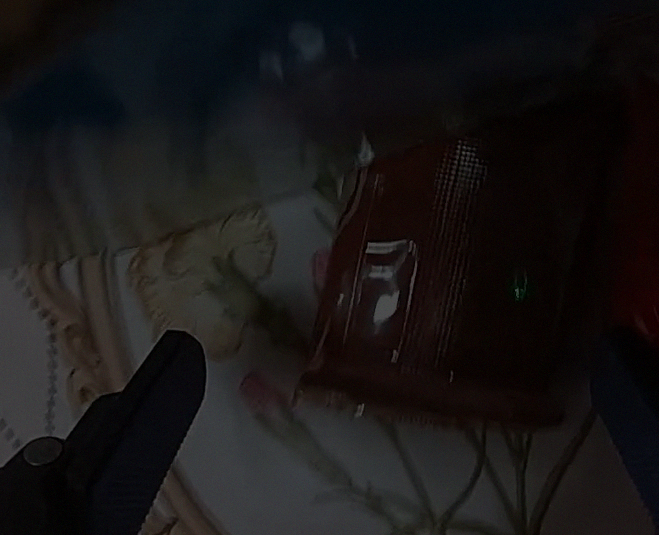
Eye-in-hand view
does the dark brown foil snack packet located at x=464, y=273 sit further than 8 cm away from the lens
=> Yes
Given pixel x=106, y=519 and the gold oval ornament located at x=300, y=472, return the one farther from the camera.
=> gold oval ornament located at x=300, y=472
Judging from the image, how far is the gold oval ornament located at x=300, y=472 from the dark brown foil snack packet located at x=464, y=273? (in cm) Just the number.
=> 6.5
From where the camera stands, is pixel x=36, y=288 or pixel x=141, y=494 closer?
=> pixel x=141, y=494
